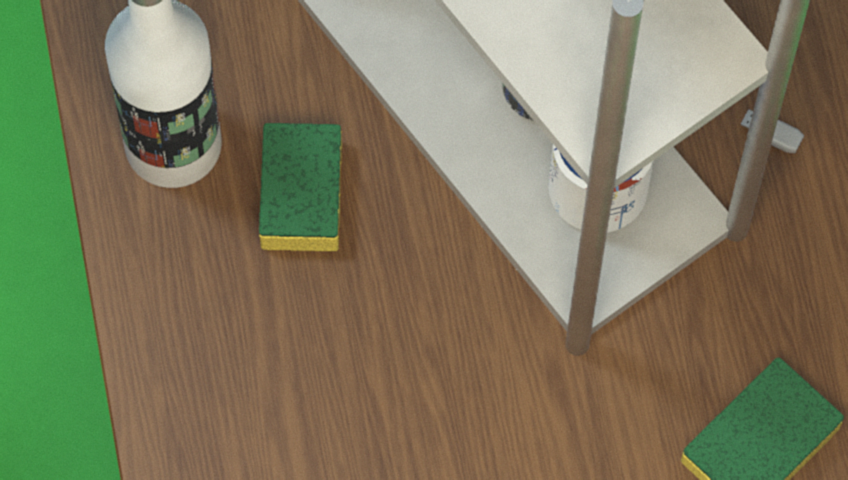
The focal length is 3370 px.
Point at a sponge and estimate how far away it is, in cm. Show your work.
Position in the image: (764, 430)
Edges: (728, 405), (796, 472)
Apparent span = √((796 - 728)² + (472 - 405)²) = 95 px
Physical span ≈ 7.1 cm
Distance = focal length · physical span / apparent span = 3370 · 7.1 / 95 = 251.9 cm
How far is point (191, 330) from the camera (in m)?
2.583
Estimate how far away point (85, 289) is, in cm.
348.4
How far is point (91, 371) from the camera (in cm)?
345.2
